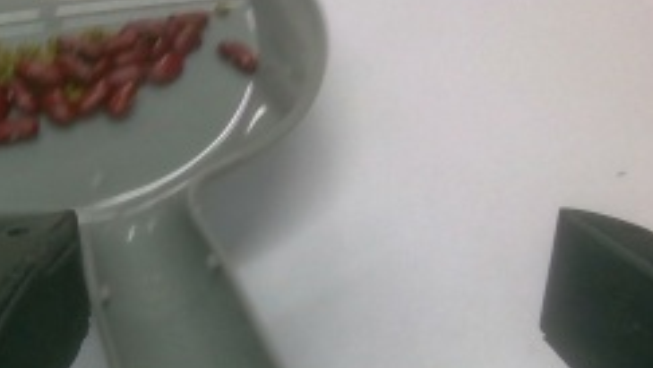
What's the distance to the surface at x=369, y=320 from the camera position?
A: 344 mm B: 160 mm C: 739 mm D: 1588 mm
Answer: B
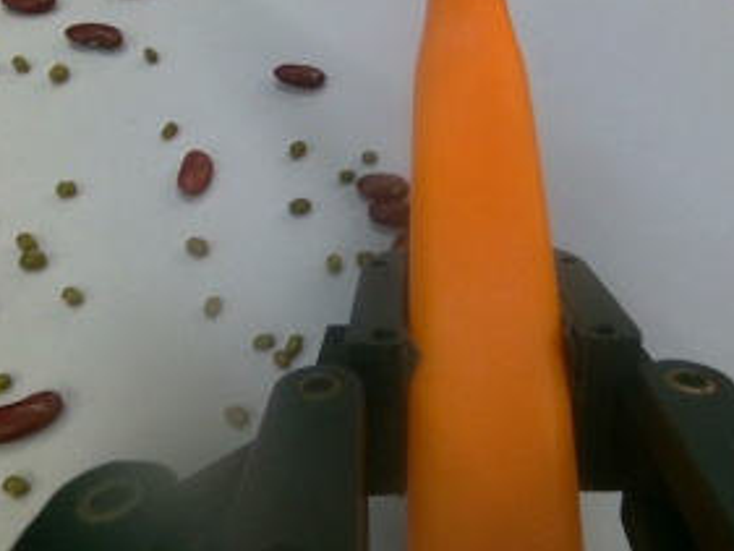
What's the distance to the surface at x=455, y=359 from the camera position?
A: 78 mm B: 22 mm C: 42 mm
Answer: A
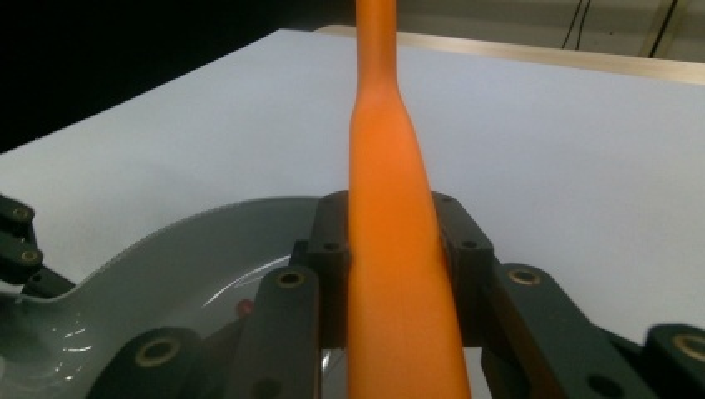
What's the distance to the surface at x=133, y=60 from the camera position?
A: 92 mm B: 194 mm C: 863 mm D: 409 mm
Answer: C
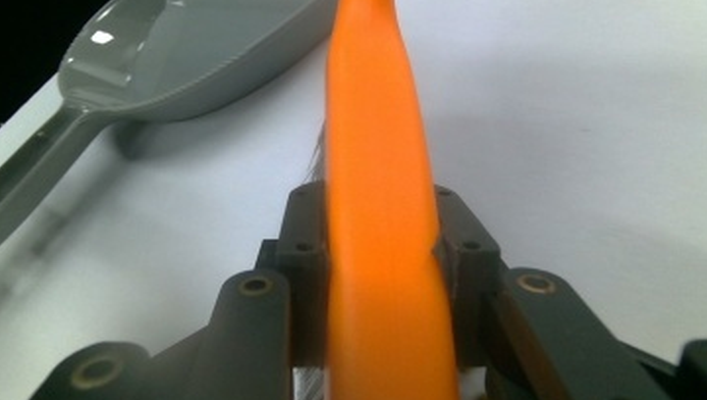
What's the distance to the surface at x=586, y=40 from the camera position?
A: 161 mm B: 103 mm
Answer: A
